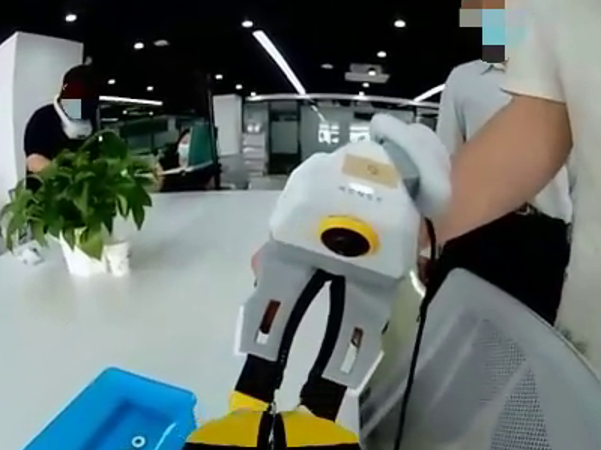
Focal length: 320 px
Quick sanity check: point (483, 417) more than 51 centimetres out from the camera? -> No
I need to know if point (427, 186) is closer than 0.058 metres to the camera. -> No
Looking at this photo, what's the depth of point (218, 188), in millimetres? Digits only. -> 1923
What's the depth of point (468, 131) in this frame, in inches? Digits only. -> 28.2
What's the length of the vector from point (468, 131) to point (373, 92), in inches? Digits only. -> 184.7
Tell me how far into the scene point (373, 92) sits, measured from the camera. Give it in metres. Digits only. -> 4.893
